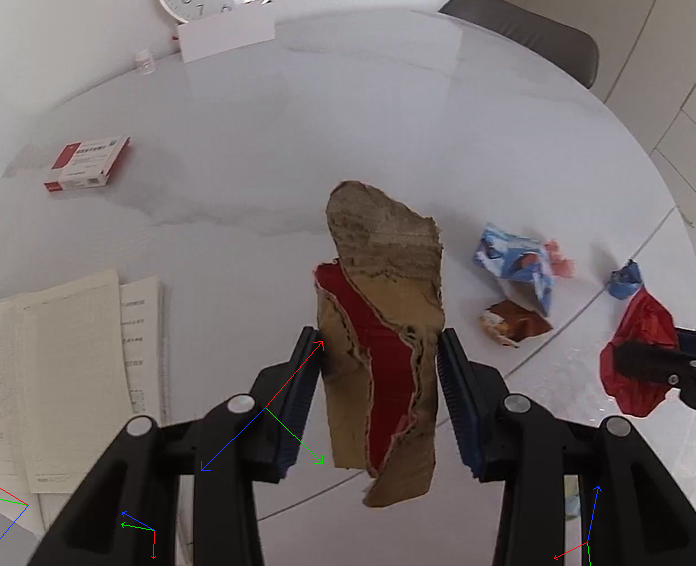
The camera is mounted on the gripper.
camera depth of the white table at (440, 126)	41.0cm.
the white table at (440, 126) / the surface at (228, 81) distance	32.6cm.
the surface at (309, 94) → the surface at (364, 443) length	45.4cm.
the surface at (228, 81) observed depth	44.7cm.
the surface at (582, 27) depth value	117.8cm.
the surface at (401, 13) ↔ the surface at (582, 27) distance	146.8cm.
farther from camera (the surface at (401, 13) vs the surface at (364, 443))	The surface at (401, 13).
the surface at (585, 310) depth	29.0cm.
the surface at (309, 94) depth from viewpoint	43.0cm.
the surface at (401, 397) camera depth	10.2cm.
